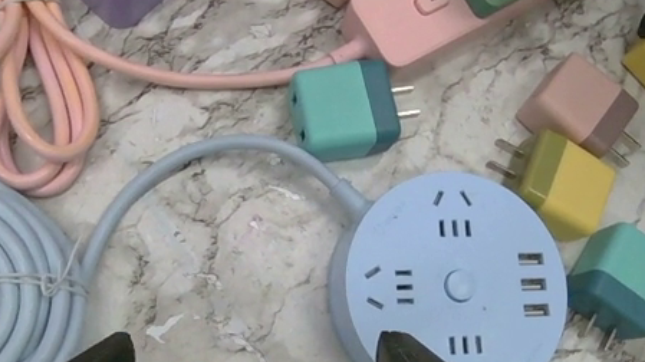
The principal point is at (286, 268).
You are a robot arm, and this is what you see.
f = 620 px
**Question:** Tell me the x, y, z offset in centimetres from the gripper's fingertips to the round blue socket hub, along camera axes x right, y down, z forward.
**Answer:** (8.0, -1.9, 13.2)

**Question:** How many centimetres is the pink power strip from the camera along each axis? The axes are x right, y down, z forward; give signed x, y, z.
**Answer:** (6.0, -12.2, 30.1)

